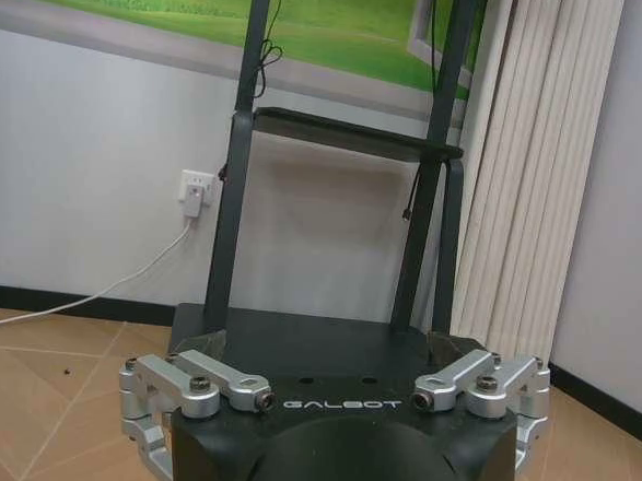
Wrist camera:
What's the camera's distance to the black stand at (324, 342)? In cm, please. about 104 centimetres
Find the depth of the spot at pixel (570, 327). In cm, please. about 124 centimetres
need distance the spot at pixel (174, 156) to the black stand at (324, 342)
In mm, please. about 612 millimetres
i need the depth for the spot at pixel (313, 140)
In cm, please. about 107 centimetres
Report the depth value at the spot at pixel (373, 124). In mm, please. about 1202 millimetres
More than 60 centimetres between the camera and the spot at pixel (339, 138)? yep
